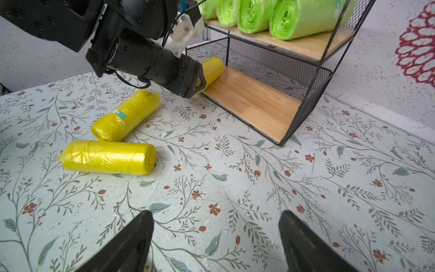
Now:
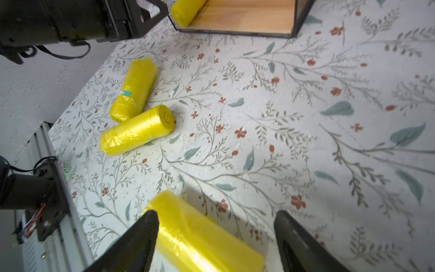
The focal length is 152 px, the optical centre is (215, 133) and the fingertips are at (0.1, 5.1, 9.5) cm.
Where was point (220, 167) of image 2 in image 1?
[182, 239]
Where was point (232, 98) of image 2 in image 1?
[217, 170]
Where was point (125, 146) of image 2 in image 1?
[90, 167]
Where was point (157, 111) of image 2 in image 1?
[145, 150]
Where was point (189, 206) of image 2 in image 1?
out of view
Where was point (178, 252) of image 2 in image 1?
out of view
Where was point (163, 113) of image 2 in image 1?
[149, 154]
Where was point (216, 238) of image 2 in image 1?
out of view
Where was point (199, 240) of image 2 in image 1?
out of view
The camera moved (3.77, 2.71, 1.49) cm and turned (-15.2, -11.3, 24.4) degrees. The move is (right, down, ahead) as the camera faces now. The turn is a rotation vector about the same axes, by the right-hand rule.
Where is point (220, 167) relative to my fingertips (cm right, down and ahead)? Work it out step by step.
In image 1: (182, 239)
Lens distortion: small, but non-square pixels can throw off triangulation
Estimated depth ≈ 21.5 cm
Right of the camera ≈ 0.7 cm
Down from the camera ≈ 4.6 cm
Offset = (right, down, depth) − fingertips = (0.7, 4.6, 21.5) − (0.1, 5.1, 9.5) = (0.6, -0.5, 12.0) cm
Is that point where the fingertips would close? no
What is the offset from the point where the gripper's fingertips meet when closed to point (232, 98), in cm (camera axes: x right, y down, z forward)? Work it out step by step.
In image 1: (217, 170)
Lens distortion: small, but non-square pixels can throw off triangulation
Estimated depth ≈ 25.4 cm
Right of the camera ≈ 2.8 cm
Down from the camera ≈ -5.4 cm
Offset = (right, down, depth) − fingertips = (2.8, -5.4, 25.4) − (0.1, 5.1, 9.5) = (2.7, -10.5, 15.9) cm
Is that point where the fingertips would close? no
